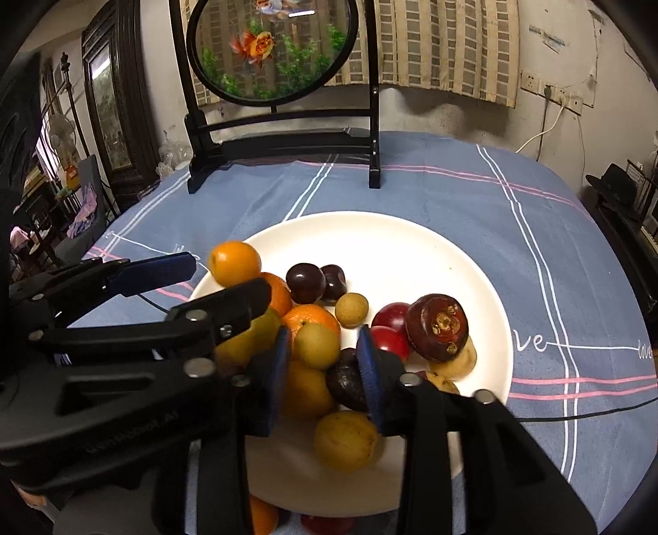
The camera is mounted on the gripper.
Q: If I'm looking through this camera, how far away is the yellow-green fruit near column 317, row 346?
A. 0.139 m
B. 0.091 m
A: A. 0.139 m
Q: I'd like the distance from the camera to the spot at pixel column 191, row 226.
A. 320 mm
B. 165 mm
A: A. 320 mm
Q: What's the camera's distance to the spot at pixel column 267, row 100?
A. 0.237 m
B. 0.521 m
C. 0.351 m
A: C. 0.351 m
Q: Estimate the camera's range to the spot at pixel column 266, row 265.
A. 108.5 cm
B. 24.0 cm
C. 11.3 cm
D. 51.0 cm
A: B. 24.0 cm
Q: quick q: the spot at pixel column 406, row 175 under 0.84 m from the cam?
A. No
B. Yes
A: B. Yes
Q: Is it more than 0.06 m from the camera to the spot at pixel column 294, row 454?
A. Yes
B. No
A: A. Yes
